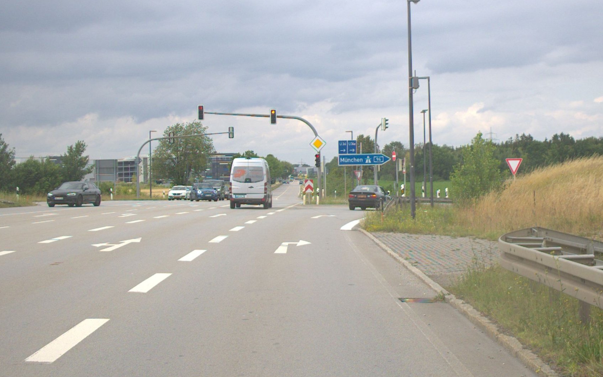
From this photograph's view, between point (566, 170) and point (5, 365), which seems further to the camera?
point (566, 170)

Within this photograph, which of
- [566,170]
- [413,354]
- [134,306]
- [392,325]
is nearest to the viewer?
[413,354]

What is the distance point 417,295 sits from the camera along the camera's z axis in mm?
16603

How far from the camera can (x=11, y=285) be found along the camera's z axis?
1777 cm

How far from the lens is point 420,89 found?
35.5m

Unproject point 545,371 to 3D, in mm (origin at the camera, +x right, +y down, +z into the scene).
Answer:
(1897, 1410, 9504)

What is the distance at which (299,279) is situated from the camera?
19147 millimetres

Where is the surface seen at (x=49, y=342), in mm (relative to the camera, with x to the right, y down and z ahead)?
(-2407, 1455, 11672)

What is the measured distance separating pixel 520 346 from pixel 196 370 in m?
2.85

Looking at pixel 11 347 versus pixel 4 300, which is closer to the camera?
pixel 11 347

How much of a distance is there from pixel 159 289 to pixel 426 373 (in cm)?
790

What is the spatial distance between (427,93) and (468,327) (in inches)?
906

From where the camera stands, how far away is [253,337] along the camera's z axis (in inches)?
478

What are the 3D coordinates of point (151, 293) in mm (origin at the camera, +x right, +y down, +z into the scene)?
(-2048, 1414, 16658)

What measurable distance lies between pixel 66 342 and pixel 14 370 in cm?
166

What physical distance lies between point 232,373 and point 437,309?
560 cm

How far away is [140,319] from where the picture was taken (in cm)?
1357

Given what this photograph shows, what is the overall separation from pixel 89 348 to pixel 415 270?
32.9 feet

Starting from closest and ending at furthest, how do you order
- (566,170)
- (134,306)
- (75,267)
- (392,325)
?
(392,325)
(134,306)
(75,267)
(566,170)

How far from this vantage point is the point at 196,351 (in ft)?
36.2

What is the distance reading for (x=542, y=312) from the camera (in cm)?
1168

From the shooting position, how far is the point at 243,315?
46.3ft

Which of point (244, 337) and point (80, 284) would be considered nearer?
point (244, 337)
